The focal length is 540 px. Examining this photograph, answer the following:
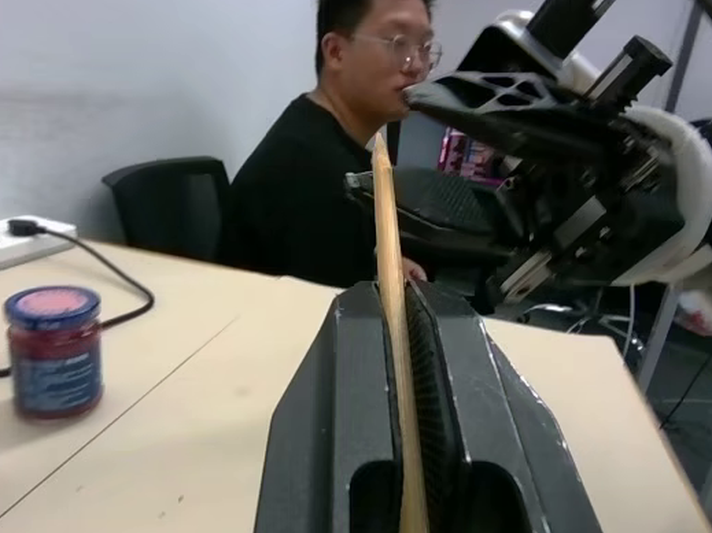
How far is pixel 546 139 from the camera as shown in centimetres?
16.9

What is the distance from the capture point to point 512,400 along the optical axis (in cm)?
6.6

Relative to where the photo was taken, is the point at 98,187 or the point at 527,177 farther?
the point at 98,187

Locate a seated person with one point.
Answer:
(327, 170)

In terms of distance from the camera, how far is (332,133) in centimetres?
89.4

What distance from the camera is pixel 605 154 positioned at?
0.585 feet

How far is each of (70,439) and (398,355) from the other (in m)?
0.343

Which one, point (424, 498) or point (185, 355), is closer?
point (424, 498)

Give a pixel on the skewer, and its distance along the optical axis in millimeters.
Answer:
[386, 208], 120 millimeters

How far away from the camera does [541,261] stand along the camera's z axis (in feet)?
0.667

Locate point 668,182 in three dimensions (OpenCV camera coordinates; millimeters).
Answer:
(104, -28, 180)

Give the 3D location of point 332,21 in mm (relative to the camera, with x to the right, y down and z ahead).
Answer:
(-38, -392, 860)

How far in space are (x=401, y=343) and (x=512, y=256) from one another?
0.143 metres

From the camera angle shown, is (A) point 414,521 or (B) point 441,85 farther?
(B) point 441,85

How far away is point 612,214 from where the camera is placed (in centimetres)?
17.9

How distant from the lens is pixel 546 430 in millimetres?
64

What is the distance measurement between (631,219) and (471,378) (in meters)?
0.136

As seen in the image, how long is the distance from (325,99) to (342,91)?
0.035 meters

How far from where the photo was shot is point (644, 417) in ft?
1.628
